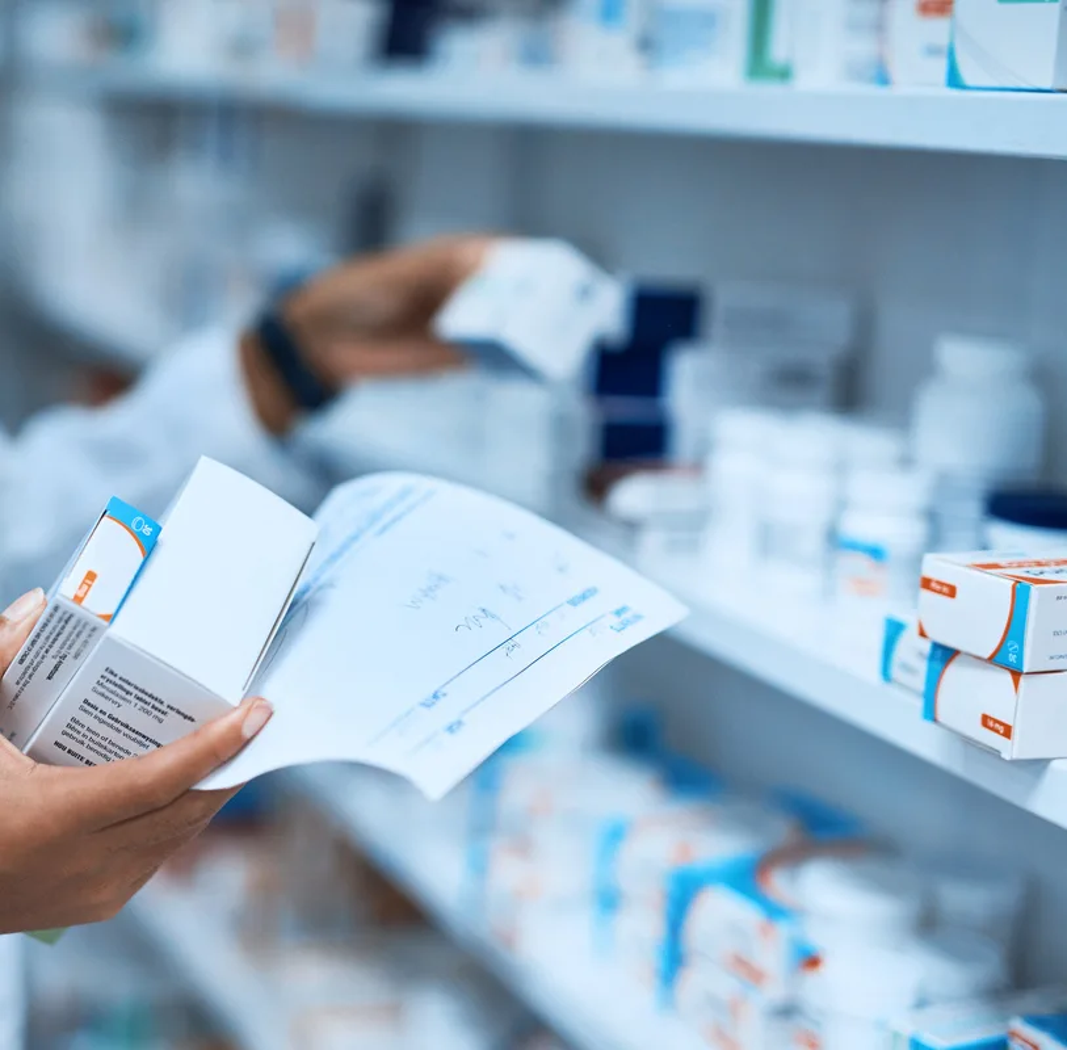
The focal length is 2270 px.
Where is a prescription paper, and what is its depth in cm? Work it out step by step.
Location: (437, 631)
Edge pixels: (201, 785), (618, 565)
Size in pixels = sqrt((618 - 201)^2 + (785 - 565)^2) = 471 px
Real size: about 16.1 cm
Depth = focal length * real size / size in pixels = 2270 * 16.1 / 471 = 77.6 cm
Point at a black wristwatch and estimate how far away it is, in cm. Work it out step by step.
Location: (292, 362)
Edge pixels: (263, 314), (319, 408)
Size in pixels = sqrt((319 - 263)^2 + (408 - 314)^2) = 109 px
Real size: about 5.7 cm
Depth = focal length * real size / size in pixels = 2270 * 5.7 / 109 = 118.7 cm
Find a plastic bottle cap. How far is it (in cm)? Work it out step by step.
Location: (862, 893)
Edge pixels: (795, 882), (924, 902)
Size in pixels = sqrt((924 - 795)^2 + (902 - 882)^2) = 131 px
Real size: about 5.1 cm
Depth = focal length * real size / size in pixels = 2270 * 5.1 / 131 = 88.4 cm
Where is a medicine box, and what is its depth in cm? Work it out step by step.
Location: (184, 624)
Edge pixels: (82, 763), (278, 498)
Size in pixels = sqrt((278 - 82)^2 + (763 - 498)^2) = 330 px
Real size: about 11.2 cm
Depth = focal length * real size / size in pixels = 2270 * 11.2 / 330 = 77.0 cm
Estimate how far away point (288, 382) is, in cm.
119.1
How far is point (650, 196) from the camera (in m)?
1.227
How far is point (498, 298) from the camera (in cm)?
97.5
